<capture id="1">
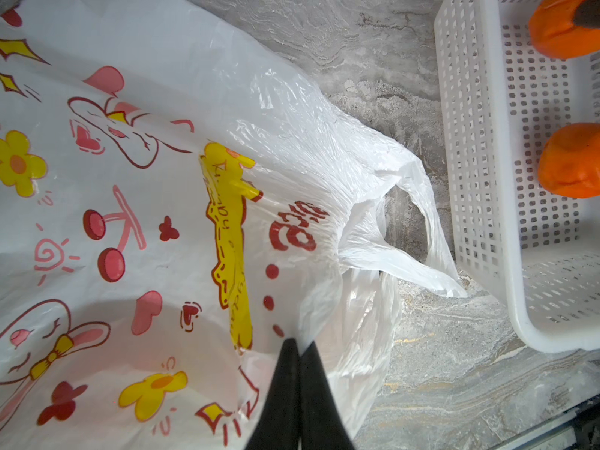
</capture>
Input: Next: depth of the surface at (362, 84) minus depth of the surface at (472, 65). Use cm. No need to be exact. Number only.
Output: 5
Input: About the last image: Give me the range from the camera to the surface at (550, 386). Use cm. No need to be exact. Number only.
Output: 32
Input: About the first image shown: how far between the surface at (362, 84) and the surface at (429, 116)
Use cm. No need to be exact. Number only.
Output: 9
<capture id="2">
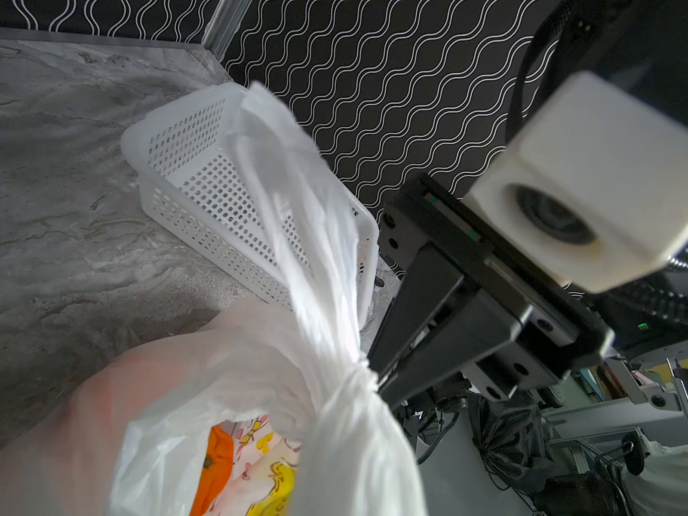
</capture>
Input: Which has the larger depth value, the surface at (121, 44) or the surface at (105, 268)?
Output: surface at (121, 44)
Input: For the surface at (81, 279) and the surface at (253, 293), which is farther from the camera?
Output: surface at (253, 293)
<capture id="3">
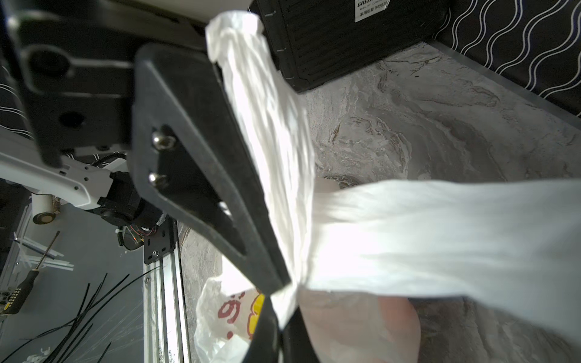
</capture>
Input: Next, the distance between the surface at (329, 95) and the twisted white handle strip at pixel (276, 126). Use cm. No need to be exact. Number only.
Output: 48
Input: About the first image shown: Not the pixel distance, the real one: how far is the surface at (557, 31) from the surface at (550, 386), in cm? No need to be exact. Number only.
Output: 38
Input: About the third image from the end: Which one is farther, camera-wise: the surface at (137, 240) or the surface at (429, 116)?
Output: surface at (429, 116)
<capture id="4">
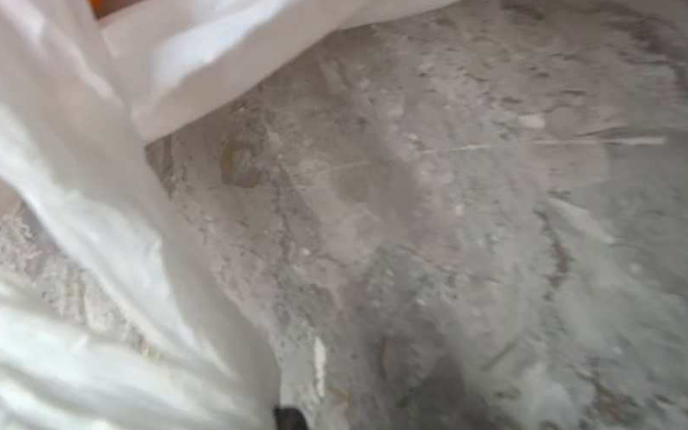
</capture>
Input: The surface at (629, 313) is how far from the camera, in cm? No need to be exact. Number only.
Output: 14
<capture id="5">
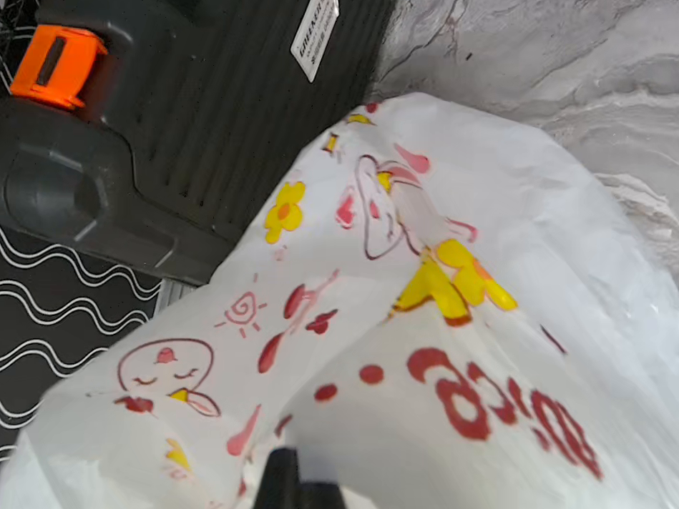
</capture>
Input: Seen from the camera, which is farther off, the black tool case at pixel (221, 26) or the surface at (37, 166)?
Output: black tool case at pixel (221, 26)
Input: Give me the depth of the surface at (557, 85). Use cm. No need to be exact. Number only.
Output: 41
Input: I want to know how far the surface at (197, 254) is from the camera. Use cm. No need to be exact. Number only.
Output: 28
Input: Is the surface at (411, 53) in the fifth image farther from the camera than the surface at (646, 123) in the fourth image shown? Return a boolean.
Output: true
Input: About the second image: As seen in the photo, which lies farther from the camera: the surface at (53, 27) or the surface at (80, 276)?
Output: surface at (53, 27)
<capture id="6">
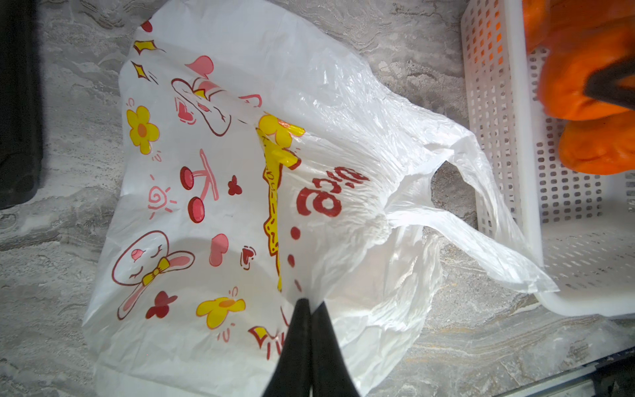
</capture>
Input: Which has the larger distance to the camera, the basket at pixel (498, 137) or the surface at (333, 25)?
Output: surface at (333, 25)
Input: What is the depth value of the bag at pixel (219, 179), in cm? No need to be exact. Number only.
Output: 25
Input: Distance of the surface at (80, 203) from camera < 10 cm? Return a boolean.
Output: false
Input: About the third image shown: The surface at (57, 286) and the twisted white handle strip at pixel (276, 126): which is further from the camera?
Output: surface at (57, 286)
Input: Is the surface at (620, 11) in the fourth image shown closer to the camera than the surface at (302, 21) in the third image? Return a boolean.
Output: true
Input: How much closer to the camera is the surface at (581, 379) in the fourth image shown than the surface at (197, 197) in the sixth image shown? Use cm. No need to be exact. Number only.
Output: 11
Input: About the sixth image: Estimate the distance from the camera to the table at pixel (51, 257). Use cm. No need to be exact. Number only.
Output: 26
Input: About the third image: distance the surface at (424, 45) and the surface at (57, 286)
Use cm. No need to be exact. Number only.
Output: 103
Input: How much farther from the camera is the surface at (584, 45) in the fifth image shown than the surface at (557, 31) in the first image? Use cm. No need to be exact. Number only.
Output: 19
